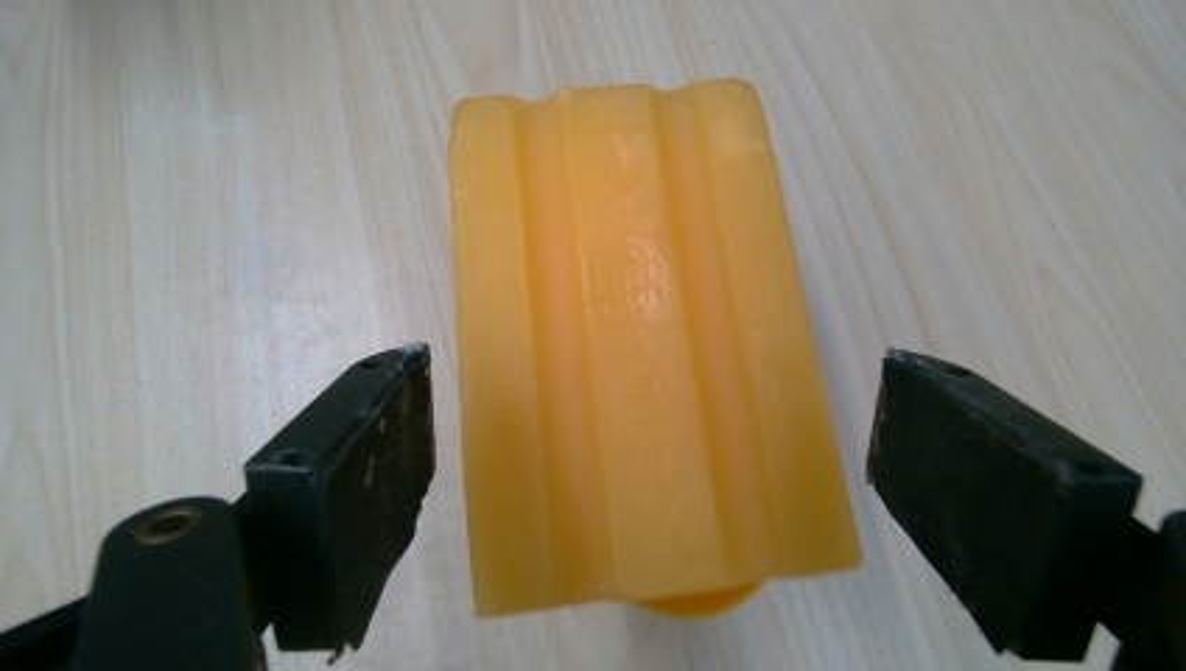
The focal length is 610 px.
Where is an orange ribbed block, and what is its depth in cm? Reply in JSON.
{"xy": [655, 496], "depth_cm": 11.5}
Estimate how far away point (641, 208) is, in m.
0.13
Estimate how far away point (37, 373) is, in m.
0.21
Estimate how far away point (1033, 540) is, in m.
0.07
